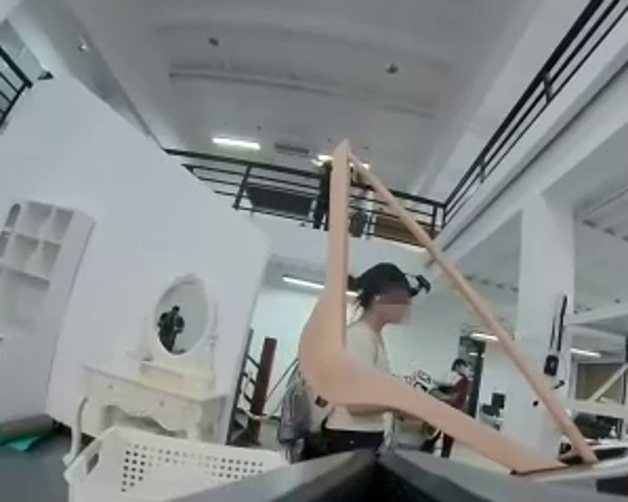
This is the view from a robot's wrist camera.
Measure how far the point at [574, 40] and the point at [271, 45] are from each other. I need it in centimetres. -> I'd say 493.2 cm.
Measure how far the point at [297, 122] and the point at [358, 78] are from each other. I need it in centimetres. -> I'd say 196.6 cm.
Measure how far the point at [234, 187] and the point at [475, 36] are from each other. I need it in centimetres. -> I'd say 437.6 cm.
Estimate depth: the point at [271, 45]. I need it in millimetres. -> Looks like 5382 mm.
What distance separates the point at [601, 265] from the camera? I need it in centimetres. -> Approximately 241.8 cm.
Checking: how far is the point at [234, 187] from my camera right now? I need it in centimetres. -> Looks like 529.6 cm.
